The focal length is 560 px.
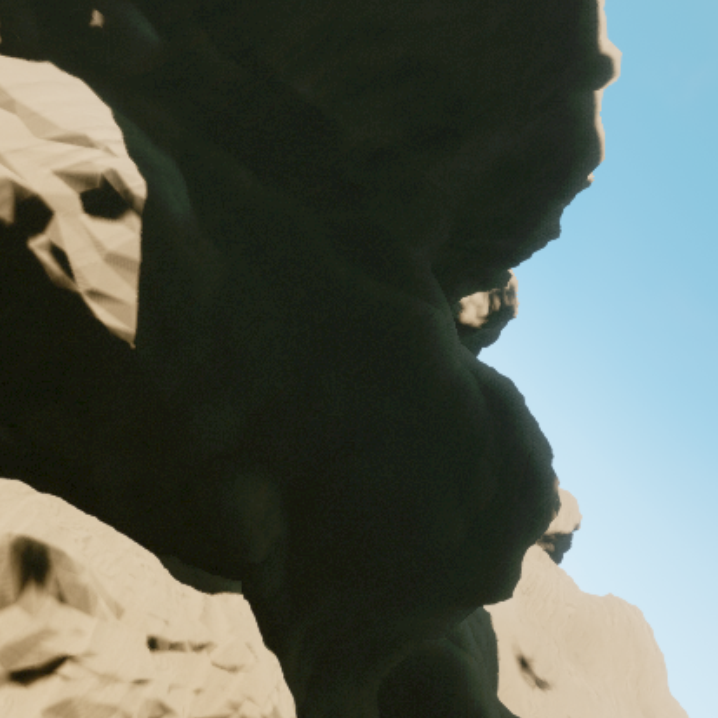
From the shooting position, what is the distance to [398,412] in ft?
106

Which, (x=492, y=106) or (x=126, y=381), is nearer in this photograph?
(x=126, y=381)

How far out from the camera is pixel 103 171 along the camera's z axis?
19095 millimetres

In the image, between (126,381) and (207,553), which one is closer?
(126,381)

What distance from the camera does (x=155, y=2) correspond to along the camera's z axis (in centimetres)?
2472

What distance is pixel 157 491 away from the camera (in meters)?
22.8

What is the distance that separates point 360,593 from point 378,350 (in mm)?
12538

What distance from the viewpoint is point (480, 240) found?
40.3 metres

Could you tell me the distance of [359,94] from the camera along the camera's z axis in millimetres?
29075

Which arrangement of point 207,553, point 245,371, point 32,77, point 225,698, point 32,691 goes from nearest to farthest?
1. point 32,691
2. point 225,698
3. point 32,77
4. point 207,553
5. point 245,371

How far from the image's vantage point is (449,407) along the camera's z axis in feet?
108

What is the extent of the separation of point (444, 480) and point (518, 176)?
71.3 feet

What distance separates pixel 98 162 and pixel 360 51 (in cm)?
1521

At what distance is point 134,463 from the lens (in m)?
21.9

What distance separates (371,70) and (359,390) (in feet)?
54.4

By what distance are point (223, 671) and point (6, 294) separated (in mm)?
12865

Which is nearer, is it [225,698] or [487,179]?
[225,698]

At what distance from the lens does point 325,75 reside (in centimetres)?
2890

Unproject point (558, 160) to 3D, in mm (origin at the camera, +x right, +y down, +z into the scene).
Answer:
(14222, -14025, 37978)

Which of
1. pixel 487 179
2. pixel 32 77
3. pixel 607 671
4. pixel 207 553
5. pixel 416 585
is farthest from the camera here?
pixel 607 671

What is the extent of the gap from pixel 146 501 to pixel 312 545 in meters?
7.81

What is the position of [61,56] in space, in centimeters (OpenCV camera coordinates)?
(-1064, -1098, 2128)

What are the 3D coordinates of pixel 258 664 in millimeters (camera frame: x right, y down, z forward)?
(-2691, 8406, 15723)
